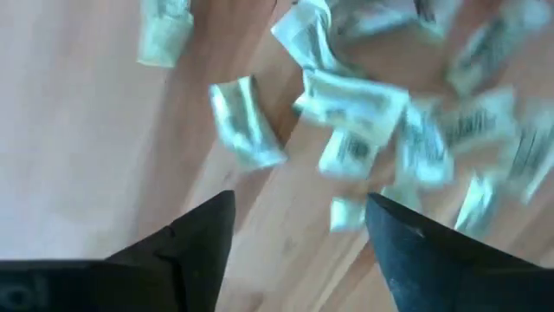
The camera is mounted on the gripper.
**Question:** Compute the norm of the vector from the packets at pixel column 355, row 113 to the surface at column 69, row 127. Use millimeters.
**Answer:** The vector from the packets at pixel column 355, row 113 to the surface at column 69, row 127 has a length of 190 millimeters.

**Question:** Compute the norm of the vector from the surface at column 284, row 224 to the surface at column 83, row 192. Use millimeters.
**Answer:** The vector from the surface at column 284, row 224 to the surface at column 83, row 192 has a length of 149 millimeters.

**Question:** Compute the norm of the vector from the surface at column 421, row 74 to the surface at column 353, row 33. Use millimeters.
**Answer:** The vector from the surface at column 421, row 74 to the surface at column 353, row 33 has a length of 51 millimeters.

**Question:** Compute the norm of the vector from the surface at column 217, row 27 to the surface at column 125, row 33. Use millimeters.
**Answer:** The vector from the surface at column 217, row 27 to the surface at column 125, row 33 has a length of 57 millimeters.

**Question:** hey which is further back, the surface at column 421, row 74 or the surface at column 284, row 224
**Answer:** Between the surface at column 421, row 74 and the surface at column 284, row 224, the more distant from the lens is the surface at column 284, row 224.

